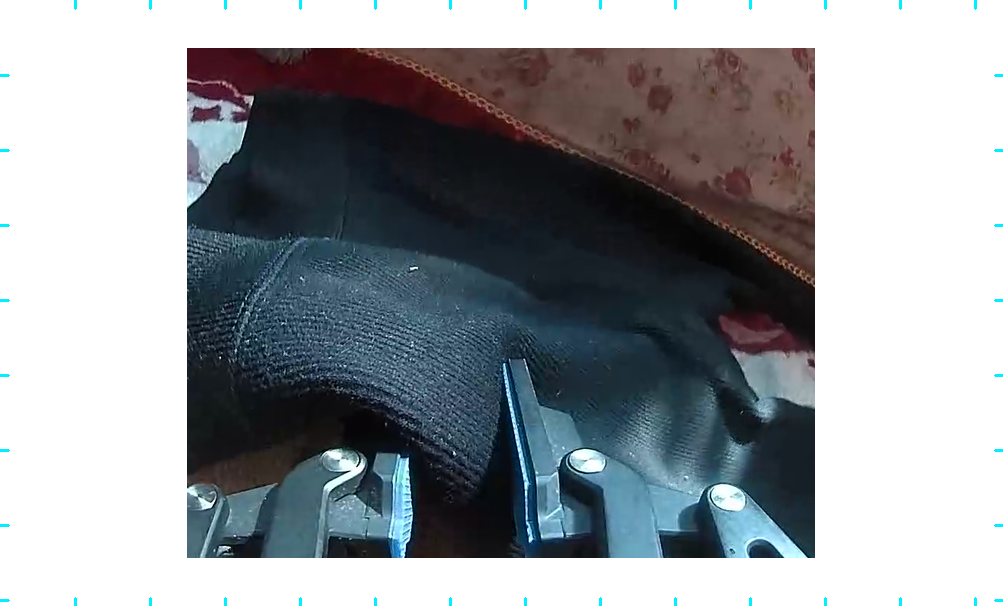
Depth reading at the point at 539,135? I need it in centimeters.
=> 33.8
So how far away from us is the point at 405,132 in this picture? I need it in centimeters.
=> 24.7
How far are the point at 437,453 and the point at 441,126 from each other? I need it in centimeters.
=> 22.1
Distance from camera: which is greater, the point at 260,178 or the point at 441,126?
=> point at 441,126
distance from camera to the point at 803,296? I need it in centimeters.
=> 29.8
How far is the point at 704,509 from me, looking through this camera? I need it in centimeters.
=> 6.9
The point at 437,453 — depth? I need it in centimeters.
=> 9.1
